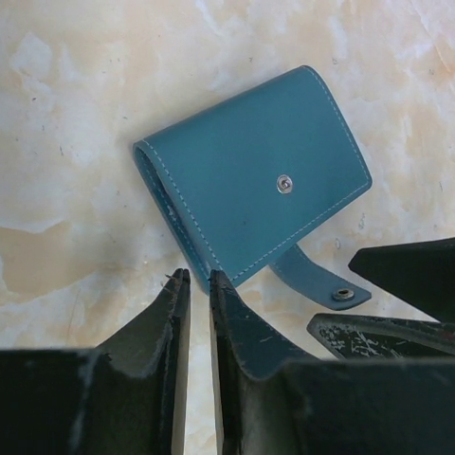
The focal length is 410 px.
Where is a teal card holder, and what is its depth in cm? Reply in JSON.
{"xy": [255, 170], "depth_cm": 18.2}
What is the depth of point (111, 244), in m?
0.174
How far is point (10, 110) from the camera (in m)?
0.156
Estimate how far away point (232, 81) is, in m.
0.207
